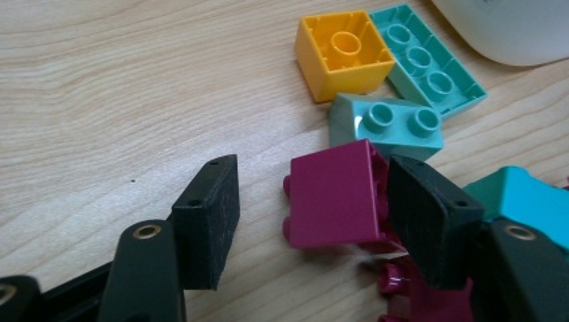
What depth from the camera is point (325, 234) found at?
0.293 ft

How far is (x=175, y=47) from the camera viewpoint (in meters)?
0.134

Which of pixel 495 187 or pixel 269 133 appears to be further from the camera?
pixel 269 133

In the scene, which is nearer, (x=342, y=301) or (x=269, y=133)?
(x=342, y=301)

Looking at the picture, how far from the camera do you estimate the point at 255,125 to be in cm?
12.4

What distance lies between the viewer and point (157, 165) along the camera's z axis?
110 millimetres

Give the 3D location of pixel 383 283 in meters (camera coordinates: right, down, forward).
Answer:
(0.033, 0.041, 0.098)

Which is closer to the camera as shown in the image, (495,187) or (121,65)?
(495,187)

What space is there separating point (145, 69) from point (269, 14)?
0.069 meters

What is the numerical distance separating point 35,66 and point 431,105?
0.549 feet

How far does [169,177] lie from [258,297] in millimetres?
54

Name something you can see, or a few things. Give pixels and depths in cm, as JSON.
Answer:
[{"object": "long green brick", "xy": [426, 57], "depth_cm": 14.1}, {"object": "magenta brick", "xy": [333, 195], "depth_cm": 9.2}, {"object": "mint brick", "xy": [389, 124], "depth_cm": 9.3}, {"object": "yellow brick", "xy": [344, 52], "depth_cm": 11.9}]

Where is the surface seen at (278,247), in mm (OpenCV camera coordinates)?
(-2, 31, 105)

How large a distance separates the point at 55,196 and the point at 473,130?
0.583ft

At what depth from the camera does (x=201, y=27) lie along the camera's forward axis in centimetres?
14.2

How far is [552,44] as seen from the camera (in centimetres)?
13.6

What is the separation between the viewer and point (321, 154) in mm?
100

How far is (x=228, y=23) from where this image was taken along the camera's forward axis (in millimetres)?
145
